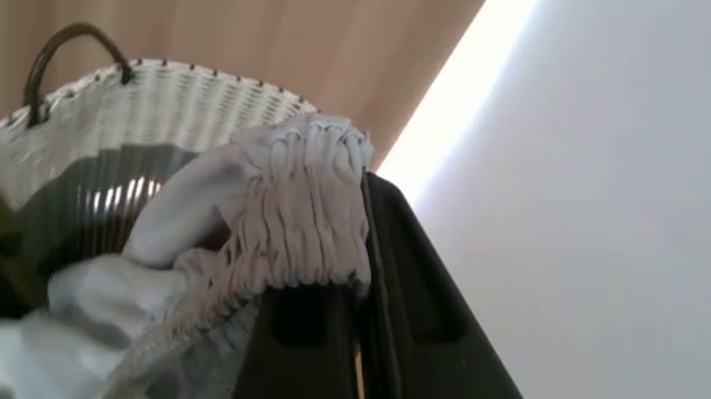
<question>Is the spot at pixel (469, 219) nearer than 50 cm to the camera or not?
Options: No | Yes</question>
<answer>No</answer>
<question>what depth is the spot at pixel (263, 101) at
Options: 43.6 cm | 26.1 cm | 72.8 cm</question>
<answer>72.8 cm</answer>
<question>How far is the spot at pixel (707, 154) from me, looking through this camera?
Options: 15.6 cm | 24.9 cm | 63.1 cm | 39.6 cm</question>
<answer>63.1 cm</answer>
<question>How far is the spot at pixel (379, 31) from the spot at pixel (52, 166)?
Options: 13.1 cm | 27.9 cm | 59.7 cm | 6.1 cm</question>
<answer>59.7 cm</answer>
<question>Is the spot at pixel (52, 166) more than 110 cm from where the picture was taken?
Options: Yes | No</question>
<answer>No</answer>
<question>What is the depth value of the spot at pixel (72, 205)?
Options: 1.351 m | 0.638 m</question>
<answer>0.638 m</answer>
